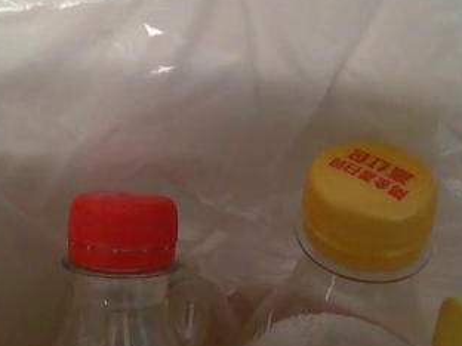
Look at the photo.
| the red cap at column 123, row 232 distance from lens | 15.2 centimetres |
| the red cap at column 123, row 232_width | 2.9 centimetres |
